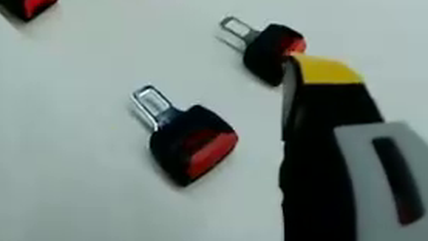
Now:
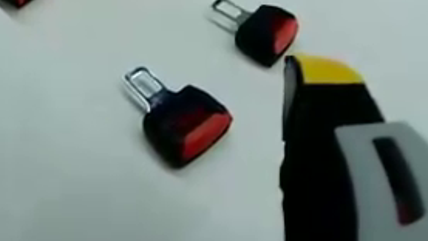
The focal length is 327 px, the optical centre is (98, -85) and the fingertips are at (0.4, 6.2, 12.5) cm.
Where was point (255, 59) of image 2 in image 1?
[263, 78]
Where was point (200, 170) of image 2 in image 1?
[205, 188]
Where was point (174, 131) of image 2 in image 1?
[182, 151]
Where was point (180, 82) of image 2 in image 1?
[187, 102]
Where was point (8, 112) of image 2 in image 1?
[14, 125]
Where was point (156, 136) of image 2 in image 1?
[163, 155]
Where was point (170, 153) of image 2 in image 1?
[176, 172]
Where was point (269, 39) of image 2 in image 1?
[277, 58]
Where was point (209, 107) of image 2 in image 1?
[216, 126]
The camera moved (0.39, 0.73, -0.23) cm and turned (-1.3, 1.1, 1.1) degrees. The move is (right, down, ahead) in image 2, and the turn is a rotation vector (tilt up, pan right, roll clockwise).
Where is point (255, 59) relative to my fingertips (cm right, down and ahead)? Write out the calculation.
Match in image 1: (263, 78)
Lens distortion: too large to triangulate
Estimated depth ≈ 23.8 cm
Right of the camera ≈ 13.5 cm
Down from the camera ≈ 12.4 cm
From the fingertips = (right, down, depth) - fingertips = (13.5, 12.4, 23.8) - (0.4, 6.2, 12.5) = (13.1, 6.2, 11.3) cm
Is that point where the fingertips would close? no
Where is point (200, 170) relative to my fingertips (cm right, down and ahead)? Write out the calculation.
Match in image 1: (205, 188)
Lens distortion: too large to triangulate
Estimated depth ≈ 15.9 cm
Right of the camera ≈ 6.7 cm
Down from the camera ≈ 16.9 cm
From the fingertips = (right, down, depth) - fingertips = (6.7, 16.9, 15.9) - (0.4, 6.2, 12.5) = (6.3, 10.7, 3.4) cm
Is that point where the fingertips would close? no
